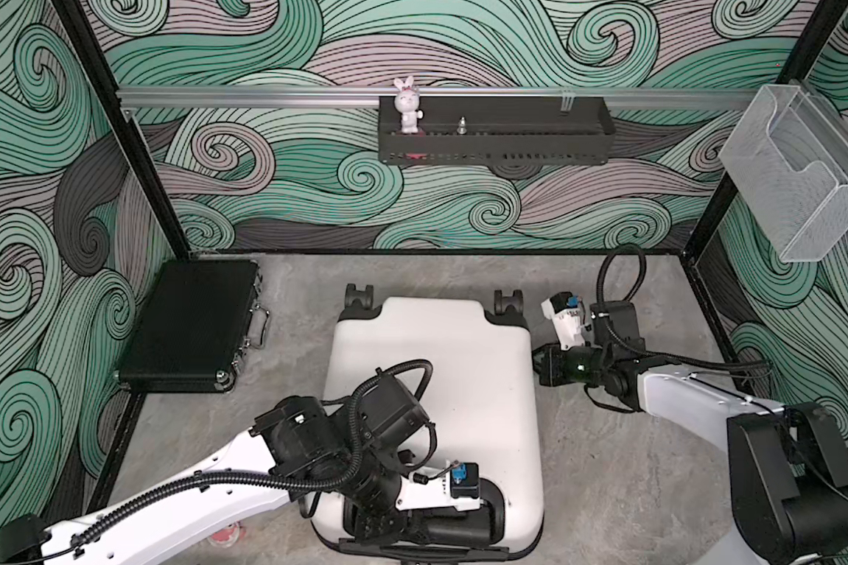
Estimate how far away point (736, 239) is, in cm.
112.1
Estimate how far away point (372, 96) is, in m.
0.972
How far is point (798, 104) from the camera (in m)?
0.896
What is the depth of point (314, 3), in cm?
86.5
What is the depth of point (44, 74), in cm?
81.9
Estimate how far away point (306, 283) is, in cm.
118.3
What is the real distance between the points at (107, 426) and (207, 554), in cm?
33.3
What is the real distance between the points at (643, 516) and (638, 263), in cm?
40.4
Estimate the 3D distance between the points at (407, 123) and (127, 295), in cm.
63.8
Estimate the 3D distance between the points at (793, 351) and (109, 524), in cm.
106.9
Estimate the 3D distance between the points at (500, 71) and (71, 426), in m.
0.948
